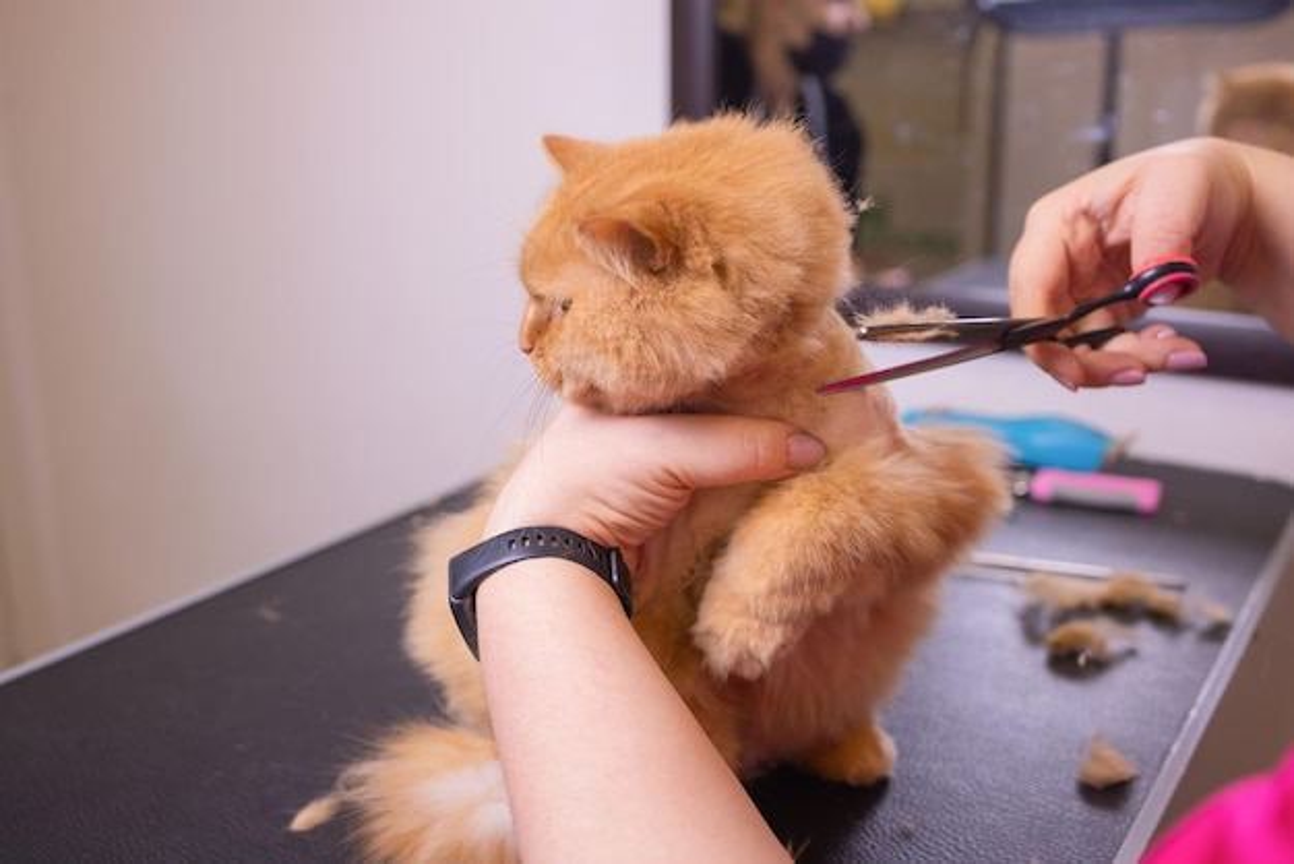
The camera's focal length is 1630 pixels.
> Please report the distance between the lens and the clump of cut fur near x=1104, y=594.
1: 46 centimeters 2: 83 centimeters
2
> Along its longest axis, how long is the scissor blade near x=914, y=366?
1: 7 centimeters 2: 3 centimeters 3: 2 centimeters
1
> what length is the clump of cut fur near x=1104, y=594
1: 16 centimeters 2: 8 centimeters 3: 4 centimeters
2
